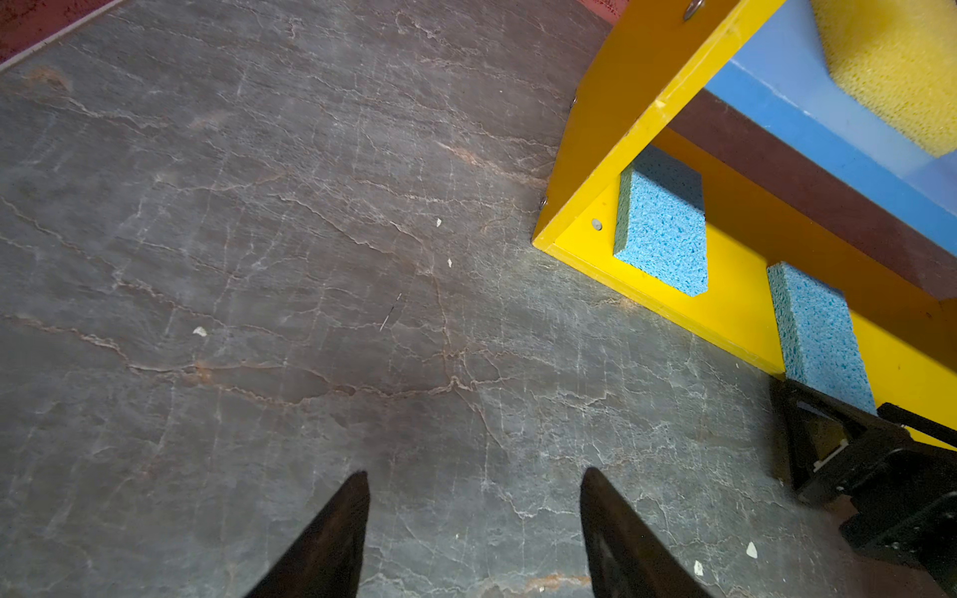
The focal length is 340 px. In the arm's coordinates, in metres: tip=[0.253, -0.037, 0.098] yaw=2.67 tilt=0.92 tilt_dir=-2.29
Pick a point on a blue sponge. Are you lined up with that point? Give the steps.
Blue sponge: pixel (663, 228)
Spot straight below the gripper: (415, 476)
Error right in the image: about 0.181 m
Error up in the image: about 0.162 m
Image right, in the arm's axes = (cos(yaw), sin(yaw)) = (cos(2.67), sin(2.67)) = (-0.891, 0.454)
Image up, in the arm's axes = (-sin(yaw), cos(yaw)) = (-0.454, -0.891)
Move = error right * image right + error up * image up = 0.181 * (-0.891, 0.454) + 0.162 * (-0.454, -0.891) = (-0.235, -0.062) m
Goal = tip + move = (0.253, -0.037) + (-0.235, -0.062) = (0.018, -0.099) m
Length of the move = sqrt((-0.235)^2 + (-0.062)^2) = 0.243 m
Lined up (within 0.02 m)? 0.243 >= 0.02, so no
